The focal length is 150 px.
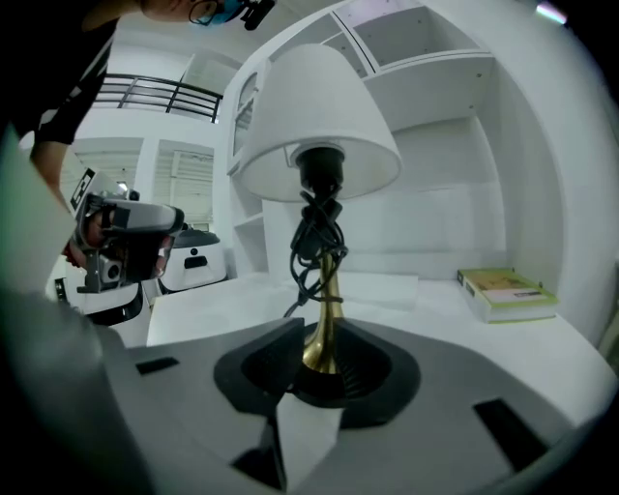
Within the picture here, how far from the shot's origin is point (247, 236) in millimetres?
655

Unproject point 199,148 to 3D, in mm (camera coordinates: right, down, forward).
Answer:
(-1540, -1359, 1500)

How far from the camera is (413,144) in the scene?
35.4 centimetres

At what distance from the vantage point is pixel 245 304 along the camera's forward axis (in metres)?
0.35

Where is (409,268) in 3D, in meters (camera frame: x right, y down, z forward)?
(0.301, 0.067, 0.395)

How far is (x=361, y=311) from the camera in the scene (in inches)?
10.50

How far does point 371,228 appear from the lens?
1.570 feet

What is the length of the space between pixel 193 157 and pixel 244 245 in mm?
2511

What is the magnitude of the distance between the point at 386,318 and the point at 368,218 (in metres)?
0.35

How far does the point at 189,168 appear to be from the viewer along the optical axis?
81.22 inches

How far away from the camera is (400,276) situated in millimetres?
402

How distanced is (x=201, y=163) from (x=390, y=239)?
3.13 m

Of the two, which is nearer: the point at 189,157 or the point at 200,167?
the point at 189,157

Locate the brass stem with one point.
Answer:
(324, 318)

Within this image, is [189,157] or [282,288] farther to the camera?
[189,157]

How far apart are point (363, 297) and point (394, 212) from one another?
0.956ft

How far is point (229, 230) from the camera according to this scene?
1.23m

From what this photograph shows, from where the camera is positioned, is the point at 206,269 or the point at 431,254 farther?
the point at 206,269
